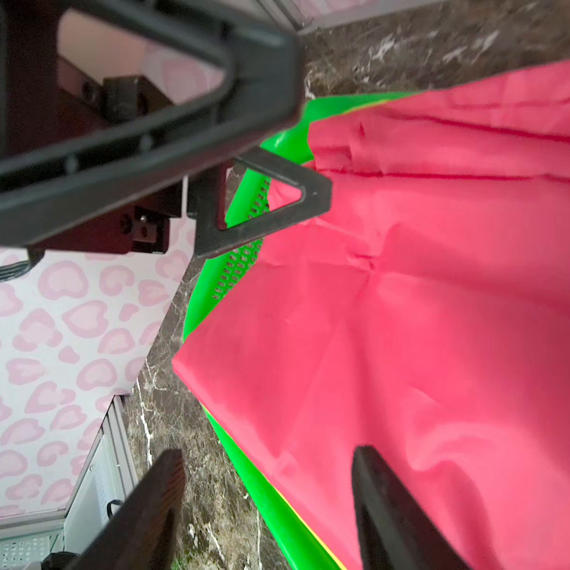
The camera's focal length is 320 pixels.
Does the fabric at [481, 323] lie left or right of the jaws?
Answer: Right
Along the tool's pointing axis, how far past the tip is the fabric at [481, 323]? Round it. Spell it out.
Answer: Five centimetres
